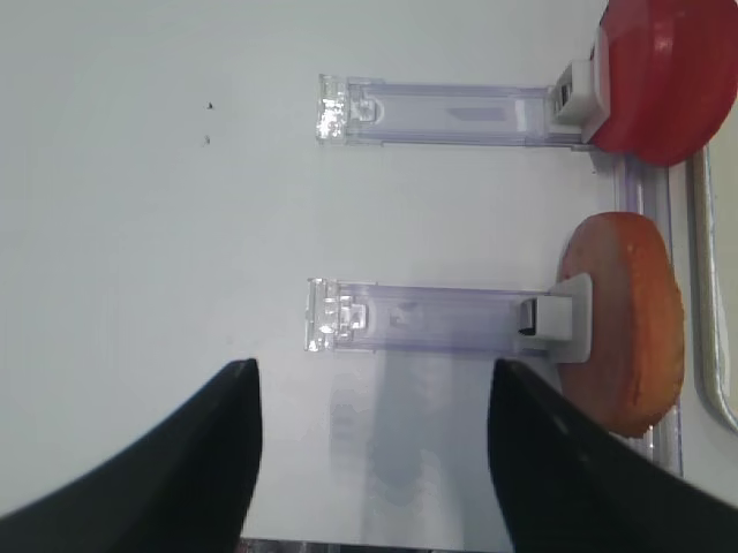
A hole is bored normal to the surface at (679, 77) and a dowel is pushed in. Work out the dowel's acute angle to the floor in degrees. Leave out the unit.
60
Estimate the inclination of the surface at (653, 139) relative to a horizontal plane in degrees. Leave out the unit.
78
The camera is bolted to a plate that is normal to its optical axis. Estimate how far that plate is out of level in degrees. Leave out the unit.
8
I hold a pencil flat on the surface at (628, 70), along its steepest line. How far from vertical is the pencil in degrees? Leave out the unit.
5
